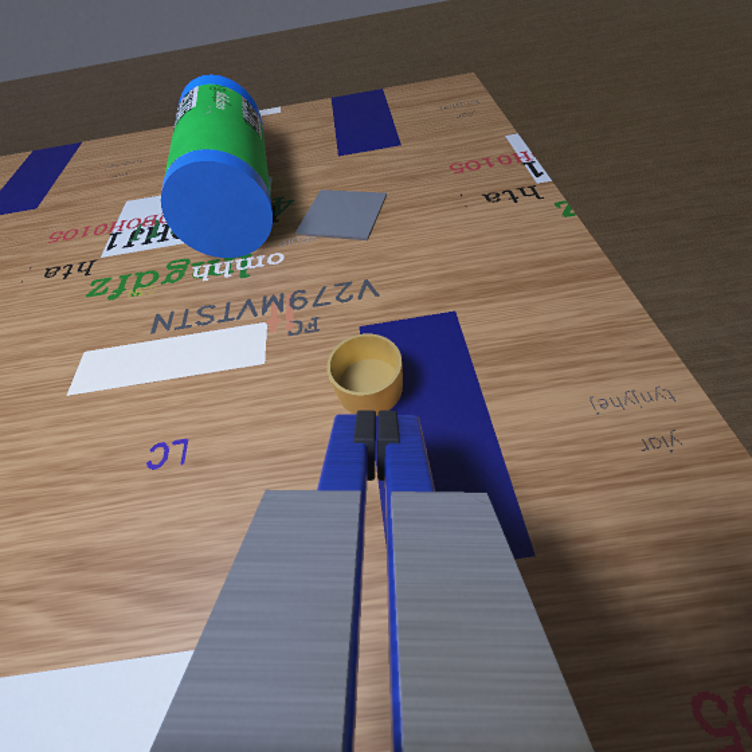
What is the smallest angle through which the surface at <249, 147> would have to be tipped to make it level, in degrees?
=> 57
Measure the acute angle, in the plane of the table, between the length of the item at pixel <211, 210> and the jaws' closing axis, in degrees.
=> 77
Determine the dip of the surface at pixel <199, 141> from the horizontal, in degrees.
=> 3
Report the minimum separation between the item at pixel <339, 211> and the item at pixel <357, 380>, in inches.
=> 4
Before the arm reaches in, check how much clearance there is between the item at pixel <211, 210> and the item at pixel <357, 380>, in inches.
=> 5
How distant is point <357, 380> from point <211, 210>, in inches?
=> 6
